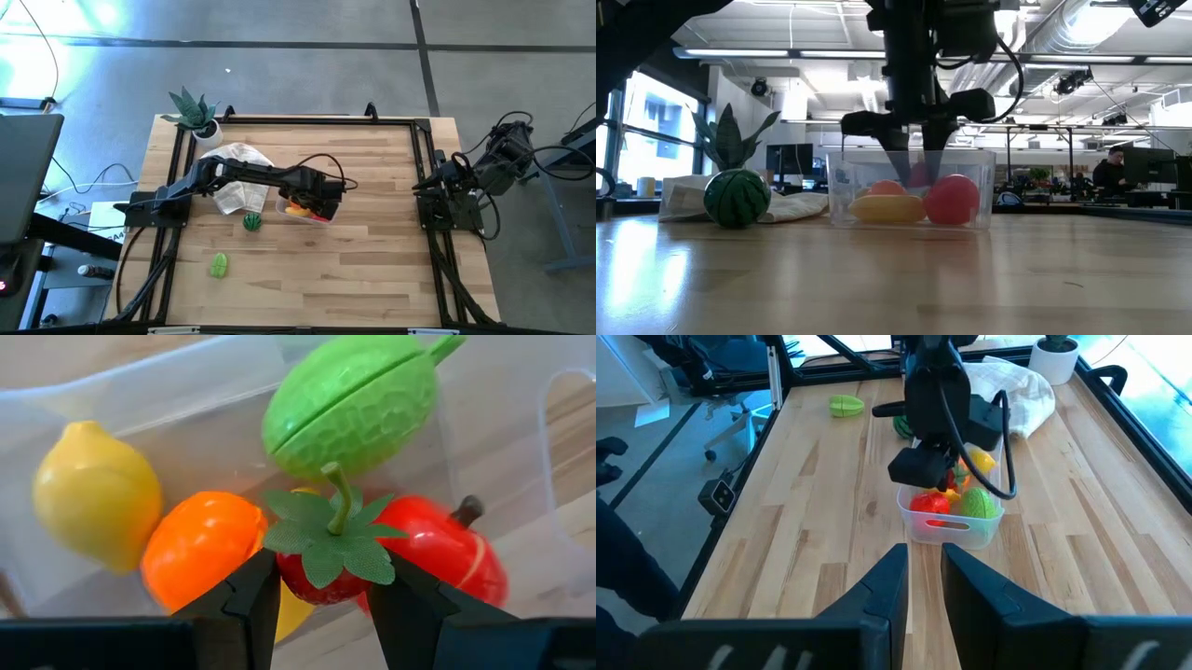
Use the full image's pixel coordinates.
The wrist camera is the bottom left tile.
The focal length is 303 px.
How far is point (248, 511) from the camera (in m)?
0.122
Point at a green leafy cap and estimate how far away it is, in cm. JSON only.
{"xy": [320, 582], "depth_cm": 7.8}
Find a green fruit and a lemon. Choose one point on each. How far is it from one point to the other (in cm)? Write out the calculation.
Green fruit: at (349, 403), depth ≈ 9.3 cm
Lemon: at (93, 488), depth ≈ 10.9 cm
Gap across the image ≈ 9.4 cm
Depth gap = 10.9 - 9.3 = 1.6 cm
Distance = √(gap across the image² + depth gap²) = √(9.4² + 1.6²) = 9.5 cm
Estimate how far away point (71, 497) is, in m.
0.106
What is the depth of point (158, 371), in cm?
14.2
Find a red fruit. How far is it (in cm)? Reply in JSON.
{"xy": [447, 554], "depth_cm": 11.6}
